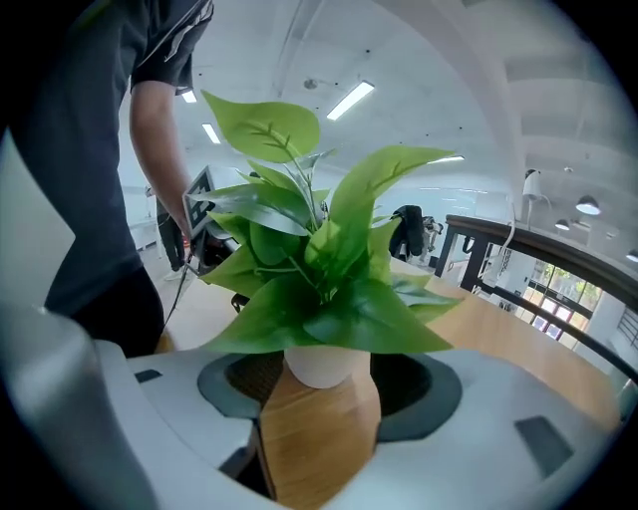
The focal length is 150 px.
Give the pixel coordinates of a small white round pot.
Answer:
[320,365]

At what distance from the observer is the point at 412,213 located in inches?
63.24

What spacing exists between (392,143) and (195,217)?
5338 millimetres

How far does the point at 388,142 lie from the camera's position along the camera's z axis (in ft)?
11.924

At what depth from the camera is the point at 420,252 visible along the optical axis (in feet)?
5.946

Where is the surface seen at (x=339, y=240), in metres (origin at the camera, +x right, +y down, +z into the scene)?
(0.013, -0.011, 0.100)

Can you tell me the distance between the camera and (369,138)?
11.928 ft

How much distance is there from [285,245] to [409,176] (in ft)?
19.998

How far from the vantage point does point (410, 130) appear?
283.4 cm

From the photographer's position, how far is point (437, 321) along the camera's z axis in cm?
25.8

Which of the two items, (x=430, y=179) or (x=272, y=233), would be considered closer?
(x=272, y=233)

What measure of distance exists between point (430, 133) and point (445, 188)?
1.622m

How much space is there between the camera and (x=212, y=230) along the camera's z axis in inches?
6.05

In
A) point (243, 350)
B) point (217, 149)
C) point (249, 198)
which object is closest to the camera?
point (243, 350)

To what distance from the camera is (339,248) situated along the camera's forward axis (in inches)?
3.95

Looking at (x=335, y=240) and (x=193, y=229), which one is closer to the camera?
(x=335, y=240)

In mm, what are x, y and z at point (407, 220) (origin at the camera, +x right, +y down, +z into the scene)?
(1040, -432, 1638)

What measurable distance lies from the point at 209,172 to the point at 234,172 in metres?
0.061
